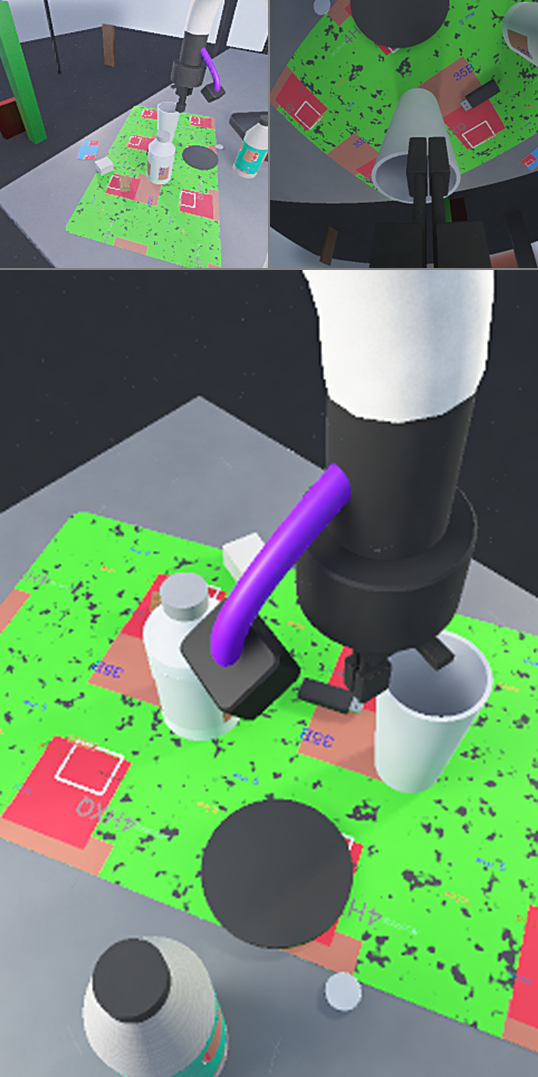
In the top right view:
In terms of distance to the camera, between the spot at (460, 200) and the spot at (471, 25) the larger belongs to the spot at (460, 200).
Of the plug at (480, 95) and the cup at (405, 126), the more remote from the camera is the plug.
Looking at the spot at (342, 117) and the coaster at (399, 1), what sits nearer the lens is the coaster at (399, 1).
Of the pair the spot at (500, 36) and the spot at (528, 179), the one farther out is the spot at (528, 179).
